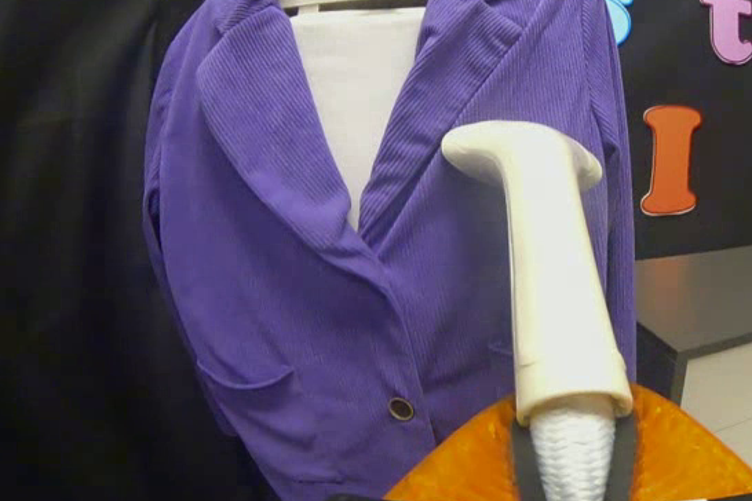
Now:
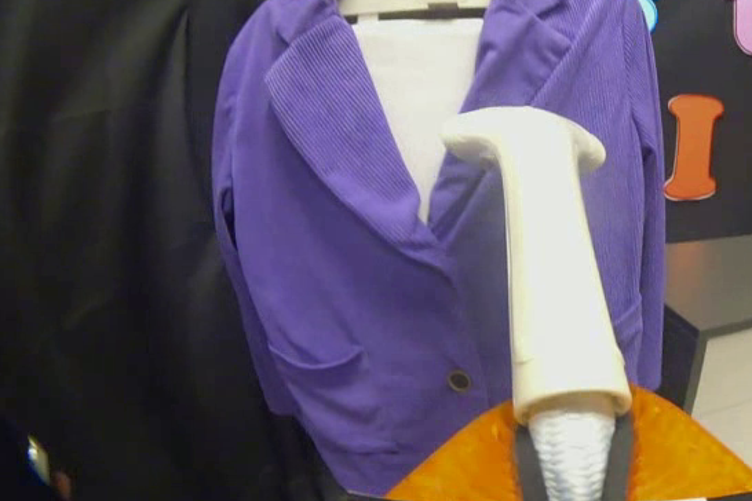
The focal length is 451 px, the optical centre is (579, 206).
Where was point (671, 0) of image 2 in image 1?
[644, 7]
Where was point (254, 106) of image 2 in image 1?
[187, 103]
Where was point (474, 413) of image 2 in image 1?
[418, 445]
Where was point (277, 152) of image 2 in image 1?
[204, 150]
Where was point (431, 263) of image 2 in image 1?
[360, 273]
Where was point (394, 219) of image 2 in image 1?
[319, 223]
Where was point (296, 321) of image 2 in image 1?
[224, 336]
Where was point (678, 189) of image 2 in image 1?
[655, 204]
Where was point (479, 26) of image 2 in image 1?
[422, 14]
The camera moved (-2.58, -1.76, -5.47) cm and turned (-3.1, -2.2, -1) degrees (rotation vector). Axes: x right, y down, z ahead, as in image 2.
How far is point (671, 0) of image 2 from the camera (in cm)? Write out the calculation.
Same point in image 1: (644, 7)
Lens distortion: too large to triangulate
Estimated depth ≈ 115.4 cm
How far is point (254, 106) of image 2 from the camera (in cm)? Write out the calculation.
Same point in image 1: (187, 103)
Lens distortion: too large to triangulate
Estimated depth ≈ 33.0 cm
